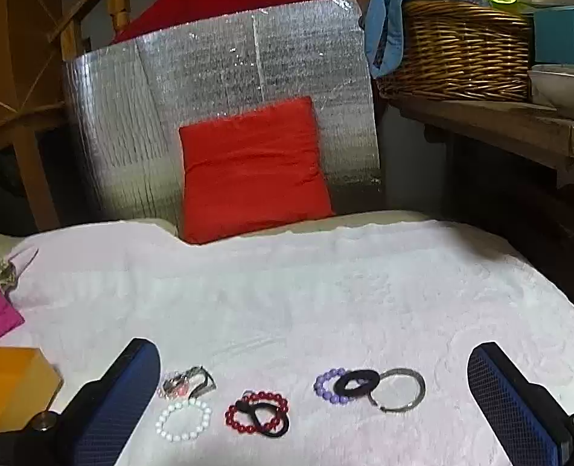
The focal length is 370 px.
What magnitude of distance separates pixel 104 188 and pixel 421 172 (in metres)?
1.09

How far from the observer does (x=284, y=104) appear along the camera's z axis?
41.90 inches

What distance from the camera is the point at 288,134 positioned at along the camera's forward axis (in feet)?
3.39

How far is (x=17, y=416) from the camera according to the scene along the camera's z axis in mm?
324

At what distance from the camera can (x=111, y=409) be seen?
7.8cm

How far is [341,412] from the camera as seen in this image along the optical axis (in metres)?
0.35

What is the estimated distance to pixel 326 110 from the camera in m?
1.08

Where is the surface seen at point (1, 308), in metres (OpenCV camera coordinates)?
(-0.630, 0.163, 0.625)

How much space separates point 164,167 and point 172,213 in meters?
0.16

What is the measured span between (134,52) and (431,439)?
3.996 feet

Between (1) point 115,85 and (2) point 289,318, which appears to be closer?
(2) point 289,318

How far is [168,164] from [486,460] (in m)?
1.16

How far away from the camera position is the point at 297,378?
1.328 ft

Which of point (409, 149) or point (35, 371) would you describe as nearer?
point (35, 371)

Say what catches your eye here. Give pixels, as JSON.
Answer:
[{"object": "white bead bracelet", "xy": [183, 419]}]

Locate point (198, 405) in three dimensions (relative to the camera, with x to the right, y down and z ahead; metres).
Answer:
(-0.103, 0.196, 0.383)

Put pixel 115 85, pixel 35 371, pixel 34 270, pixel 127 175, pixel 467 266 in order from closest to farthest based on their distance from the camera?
1. pixel 35 371
2. pixel 467 266
3. pixel 34 270
4. pixel 115 85
5. pixel 127 175

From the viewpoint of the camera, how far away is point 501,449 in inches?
10.15
